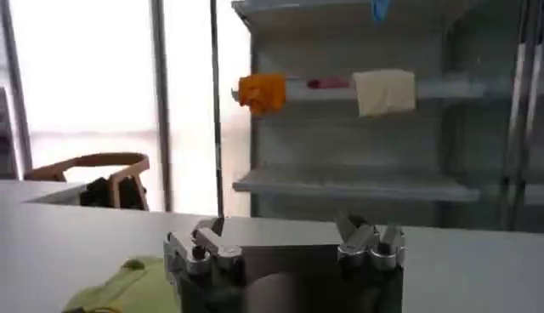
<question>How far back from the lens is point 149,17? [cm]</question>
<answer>Approx. 177.3 cm</answer>
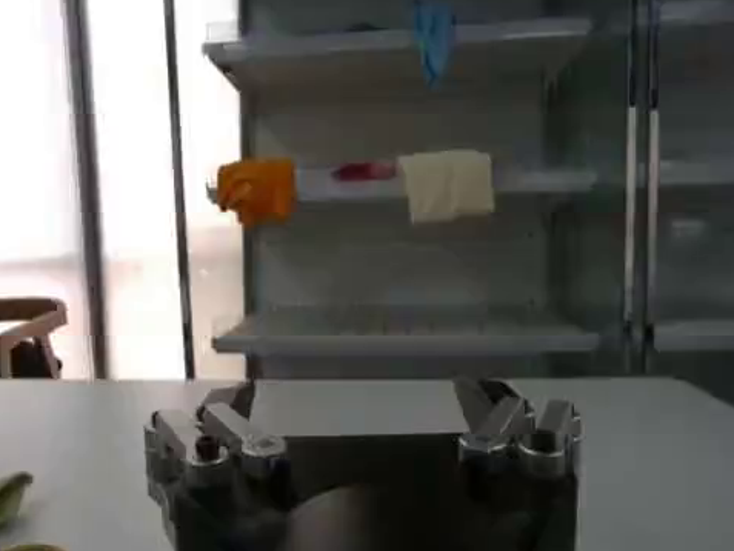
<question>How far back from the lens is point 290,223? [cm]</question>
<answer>Approx. 155.7 cm</answer>
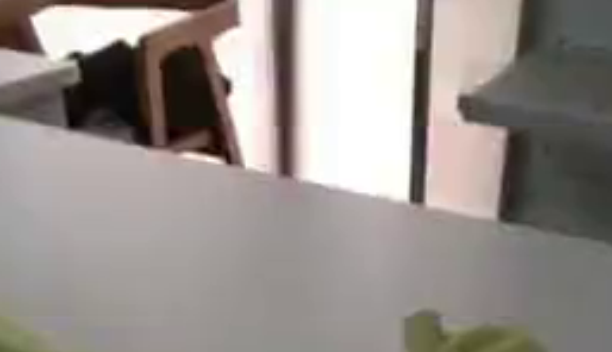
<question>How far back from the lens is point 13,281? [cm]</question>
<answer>Approx. 49.5 cm</answer>
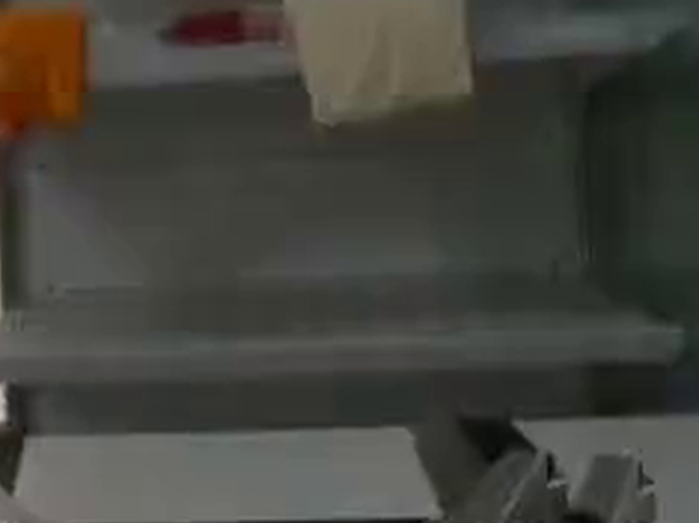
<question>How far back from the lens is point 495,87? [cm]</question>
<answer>Approx. 152.4 cm</answer>
